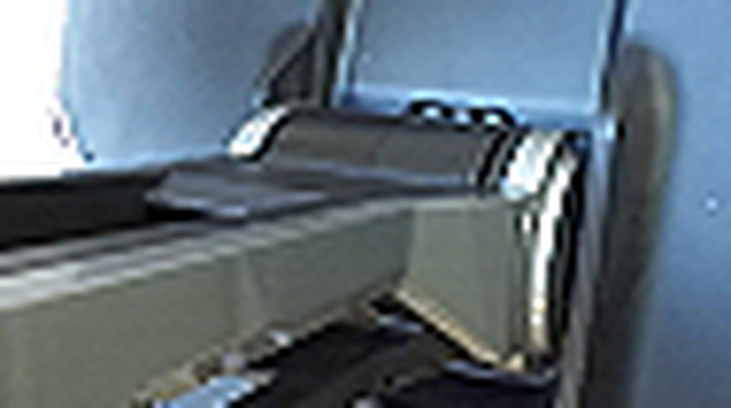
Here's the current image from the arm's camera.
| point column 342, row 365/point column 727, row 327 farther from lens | Point column 727, row 327. |
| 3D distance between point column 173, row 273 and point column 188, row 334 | 0.6 inches. |
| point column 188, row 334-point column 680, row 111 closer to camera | Point column 188, row 334. |
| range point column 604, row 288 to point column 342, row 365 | 6.8 inches. |
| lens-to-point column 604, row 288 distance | 13.5 inches. |
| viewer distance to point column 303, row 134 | 13.7 inches. |
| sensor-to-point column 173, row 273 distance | 5.3 inches. |
